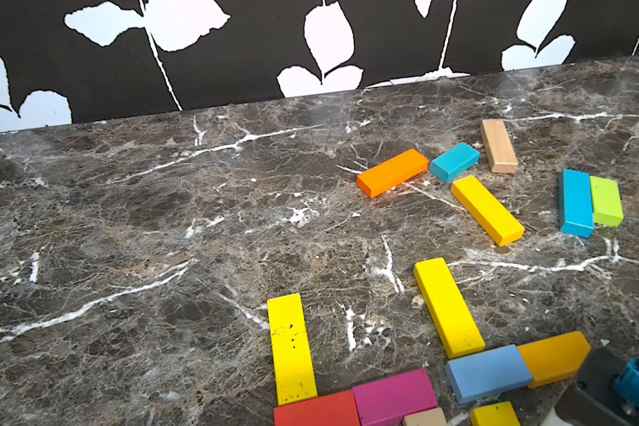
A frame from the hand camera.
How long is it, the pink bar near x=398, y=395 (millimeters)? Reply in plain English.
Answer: It's 59 millimetres long.
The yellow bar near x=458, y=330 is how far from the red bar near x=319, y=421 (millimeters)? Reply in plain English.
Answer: Close to 133 millimetres.
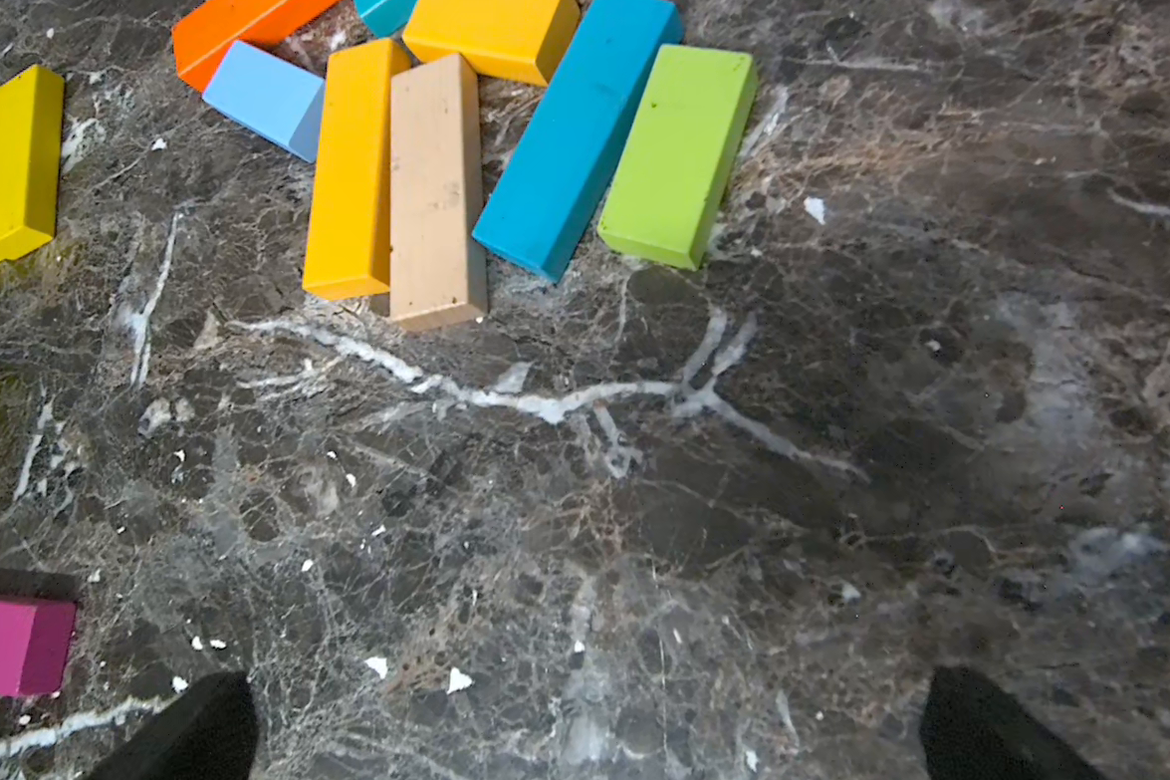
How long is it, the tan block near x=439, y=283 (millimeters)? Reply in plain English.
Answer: It's 92 millimetres long.
